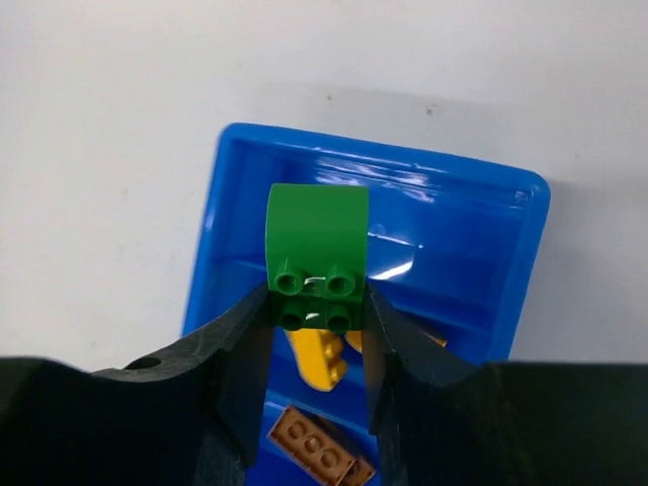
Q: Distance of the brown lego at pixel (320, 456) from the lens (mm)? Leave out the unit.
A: 296
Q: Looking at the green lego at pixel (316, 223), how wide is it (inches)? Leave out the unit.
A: 1.3
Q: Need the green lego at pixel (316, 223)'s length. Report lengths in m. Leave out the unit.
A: 0.050
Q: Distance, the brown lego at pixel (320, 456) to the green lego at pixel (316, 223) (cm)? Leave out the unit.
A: 23.6
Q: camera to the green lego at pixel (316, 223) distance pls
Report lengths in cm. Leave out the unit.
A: 13.0
